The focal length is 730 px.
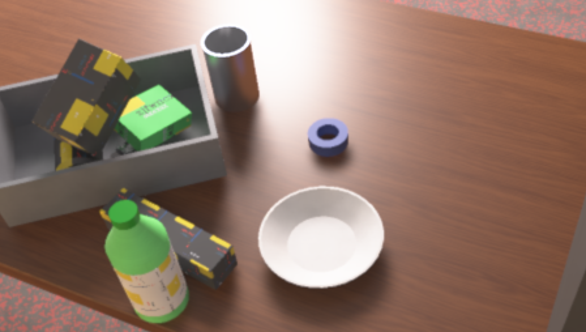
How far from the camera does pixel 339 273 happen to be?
874 millimetres

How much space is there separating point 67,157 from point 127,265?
25.7cm

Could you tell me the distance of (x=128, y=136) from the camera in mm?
1014

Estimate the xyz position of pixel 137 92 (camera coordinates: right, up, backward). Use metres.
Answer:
(-0.235, 0.111, -1.118)

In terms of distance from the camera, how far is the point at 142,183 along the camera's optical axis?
38.76 inches

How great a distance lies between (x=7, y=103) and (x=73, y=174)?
0.708 ft

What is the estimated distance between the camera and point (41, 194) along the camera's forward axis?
3.134ft

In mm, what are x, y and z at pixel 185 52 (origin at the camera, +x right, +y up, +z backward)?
(-157, 165, -1087)

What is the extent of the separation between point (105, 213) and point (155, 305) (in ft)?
0.531

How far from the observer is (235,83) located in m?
1.054

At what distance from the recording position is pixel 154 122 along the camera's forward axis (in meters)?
1.021

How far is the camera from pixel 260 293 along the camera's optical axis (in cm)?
87.8

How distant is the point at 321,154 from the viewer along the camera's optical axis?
3.339 feet

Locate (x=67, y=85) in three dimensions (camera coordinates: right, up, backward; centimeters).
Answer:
(-28.6, 10.1, -93.7)

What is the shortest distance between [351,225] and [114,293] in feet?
1.010

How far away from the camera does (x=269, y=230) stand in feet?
3.010
